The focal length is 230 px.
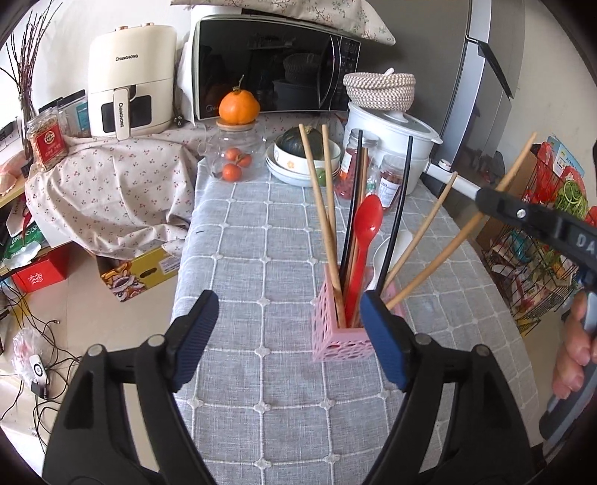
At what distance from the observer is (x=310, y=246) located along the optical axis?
0.37 metres

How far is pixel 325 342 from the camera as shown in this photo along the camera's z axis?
0.20 metres

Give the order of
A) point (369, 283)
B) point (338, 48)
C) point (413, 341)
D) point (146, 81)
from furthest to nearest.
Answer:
point (338, 48), point (146, 81), point (369, 283), point (413, 341)

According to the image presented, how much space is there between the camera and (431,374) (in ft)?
0.17

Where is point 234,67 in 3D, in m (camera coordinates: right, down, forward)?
(-0.118, -0.364, 0.392)

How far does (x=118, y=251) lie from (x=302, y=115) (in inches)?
24.73

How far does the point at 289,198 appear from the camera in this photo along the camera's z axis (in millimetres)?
456

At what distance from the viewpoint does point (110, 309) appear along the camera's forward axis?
1.686 feet

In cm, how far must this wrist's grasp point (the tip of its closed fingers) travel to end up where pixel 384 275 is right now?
12.0

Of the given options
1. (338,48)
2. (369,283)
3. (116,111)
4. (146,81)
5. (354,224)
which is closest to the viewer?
(354,224)

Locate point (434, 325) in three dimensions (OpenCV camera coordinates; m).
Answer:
(0.222, 0.138, 0.279)

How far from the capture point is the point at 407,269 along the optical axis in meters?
0.36

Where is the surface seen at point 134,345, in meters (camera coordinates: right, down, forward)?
(-0.414, 0.300, 0.465)

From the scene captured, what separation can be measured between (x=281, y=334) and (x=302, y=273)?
10.0 centimetres

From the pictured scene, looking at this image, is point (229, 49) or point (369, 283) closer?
point (369, 283)

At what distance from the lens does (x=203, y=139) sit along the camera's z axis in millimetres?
492

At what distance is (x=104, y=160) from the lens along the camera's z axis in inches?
14.79

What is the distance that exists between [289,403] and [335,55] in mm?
717

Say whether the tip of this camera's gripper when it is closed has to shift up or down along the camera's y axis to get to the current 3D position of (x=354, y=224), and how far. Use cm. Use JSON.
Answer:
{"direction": "up", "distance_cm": 4.4}

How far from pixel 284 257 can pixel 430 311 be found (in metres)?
0.25

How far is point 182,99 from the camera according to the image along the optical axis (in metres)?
0.46

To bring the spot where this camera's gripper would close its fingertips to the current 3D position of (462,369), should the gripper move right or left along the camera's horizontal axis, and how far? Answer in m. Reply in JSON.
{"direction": "right", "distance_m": 0.064}

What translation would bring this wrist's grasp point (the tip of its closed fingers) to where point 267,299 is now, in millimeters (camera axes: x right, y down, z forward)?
(-27, 51, 164)

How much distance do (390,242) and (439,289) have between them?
0.23 meters

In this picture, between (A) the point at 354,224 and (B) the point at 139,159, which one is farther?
(B) the point at 139,159

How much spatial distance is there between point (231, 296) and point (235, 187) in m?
0.25
